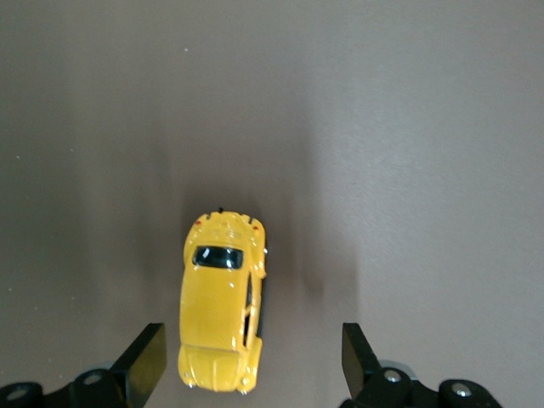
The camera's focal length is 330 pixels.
[request] If the gripper moves 1 in in the direction it points, is it still short of the yellow beetle car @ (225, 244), or not?
a) Yes
b) No
[reply] b) No
[request] Relative to my gripper, is the yellow beetle car on the left or the right?
a) left
b) right
[reply] a) left
